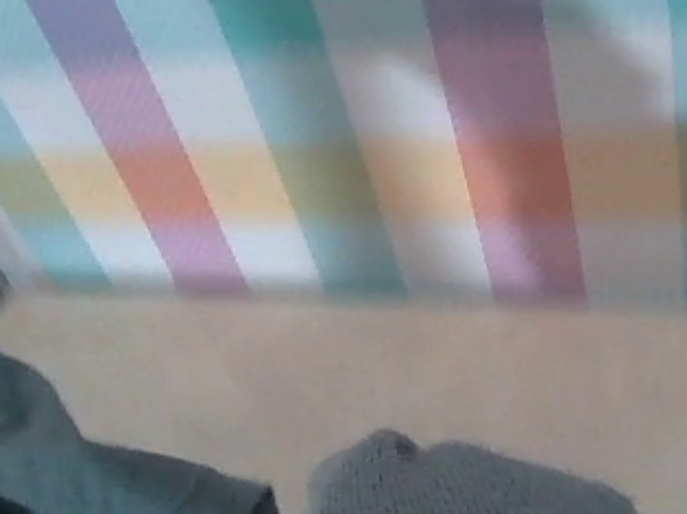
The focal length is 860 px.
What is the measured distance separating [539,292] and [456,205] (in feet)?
0.381

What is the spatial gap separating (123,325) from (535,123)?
18.44 inches

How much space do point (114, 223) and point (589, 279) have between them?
1.567 feet

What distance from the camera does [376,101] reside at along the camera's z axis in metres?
0.677

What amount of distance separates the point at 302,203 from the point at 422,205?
115 mm

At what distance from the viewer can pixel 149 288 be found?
3.015 ft

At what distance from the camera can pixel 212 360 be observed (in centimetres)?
80.8

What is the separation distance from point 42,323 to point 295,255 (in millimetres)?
282

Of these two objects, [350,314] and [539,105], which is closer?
[539,105]

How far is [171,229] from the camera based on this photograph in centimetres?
87.6

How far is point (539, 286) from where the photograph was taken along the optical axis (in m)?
0.753

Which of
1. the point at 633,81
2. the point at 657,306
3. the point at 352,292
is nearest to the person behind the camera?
the point at 633,81

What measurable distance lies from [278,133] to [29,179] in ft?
0.992

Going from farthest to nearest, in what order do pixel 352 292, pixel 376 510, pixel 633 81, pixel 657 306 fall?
1. pixel 352 292
2. pixel 657 306
3. pixel 633 81
4. pixel 376 510

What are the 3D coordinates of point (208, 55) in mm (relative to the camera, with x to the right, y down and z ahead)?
(-108, -164, 705)

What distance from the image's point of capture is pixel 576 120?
2.042ft

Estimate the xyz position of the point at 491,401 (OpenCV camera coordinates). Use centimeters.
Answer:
(11.8, 11.5, 67.3)

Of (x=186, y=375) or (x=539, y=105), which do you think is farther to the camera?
(x=186, y=375)

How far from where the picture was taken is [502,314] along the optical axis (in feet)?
2.428

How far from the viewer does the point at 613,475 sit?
1.942 feet

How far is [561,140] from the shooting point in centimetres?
63.8

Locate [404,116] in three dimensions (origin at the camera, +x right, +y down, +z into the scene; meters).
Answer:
(0.050, -0.113, 0.677)

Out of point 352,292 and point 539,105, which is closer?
point 539,105
